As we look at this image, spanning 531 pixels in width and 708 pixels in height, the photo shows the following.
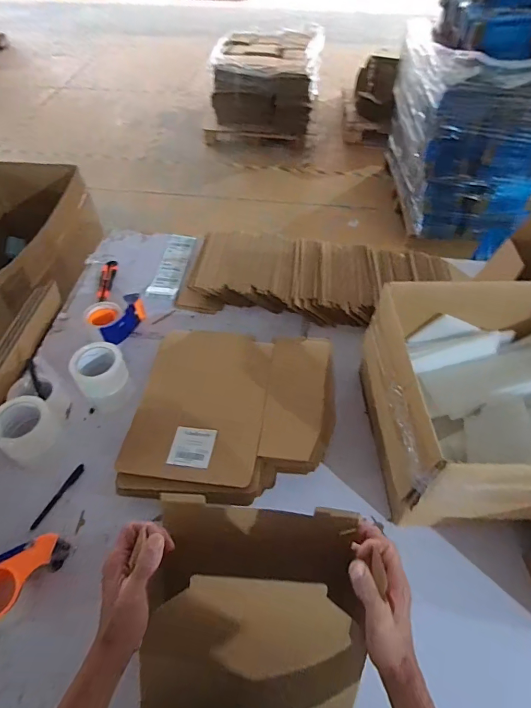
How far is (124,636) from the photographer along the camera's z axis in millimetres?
417

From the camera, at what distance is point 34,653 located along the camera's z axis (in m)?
0.67

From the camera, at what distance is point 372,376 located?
2.828 feet

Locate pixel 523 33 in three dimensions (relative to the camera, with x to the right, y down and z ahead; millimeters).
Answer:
(1274, -1585, 2007)

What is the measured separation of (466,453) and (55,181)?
218.7 centimetres

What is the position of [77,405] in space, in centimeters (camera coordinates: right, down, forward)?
(-45.3, 12.5, 98.2)

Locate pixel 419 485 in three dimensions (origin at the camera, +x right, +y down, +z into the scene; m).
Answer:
(0.246, 0.211, 0.651)

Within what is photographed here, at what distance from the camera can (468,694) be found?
102.7 cm

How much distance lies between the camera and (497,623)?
103.6cm

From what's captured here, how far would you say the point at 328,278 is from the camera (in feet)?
3.68

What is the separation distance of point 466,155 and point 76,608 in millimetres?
2664

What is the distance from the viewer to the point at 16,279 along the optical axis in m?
1.35

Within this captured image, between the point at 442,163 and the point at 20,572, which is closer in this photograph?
the point at 20,572

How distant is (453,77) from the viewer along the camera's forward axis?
6.629 ft

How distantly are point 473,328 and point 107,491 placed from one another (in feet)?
2.75

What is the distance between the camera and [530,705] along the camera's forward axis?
3.137 feet

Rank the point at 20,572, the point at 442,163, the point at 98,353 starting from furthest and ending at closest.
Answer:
the point at 442,163 > the point at 98,353 > the point at 20,572

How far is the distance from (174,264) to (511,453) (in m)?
1.07

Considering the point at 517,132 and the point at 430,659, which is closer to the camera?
the point at 430,659

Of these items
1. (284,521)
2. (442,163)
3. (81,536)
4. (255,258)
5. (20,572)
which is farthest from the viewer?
(442,163)

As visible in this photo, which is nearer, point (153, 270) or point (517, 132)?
point (153, 270)

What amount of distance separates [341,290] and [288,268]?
177 millimetres

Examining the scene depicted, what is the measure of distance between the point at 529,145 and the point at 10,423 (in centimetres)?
267.8
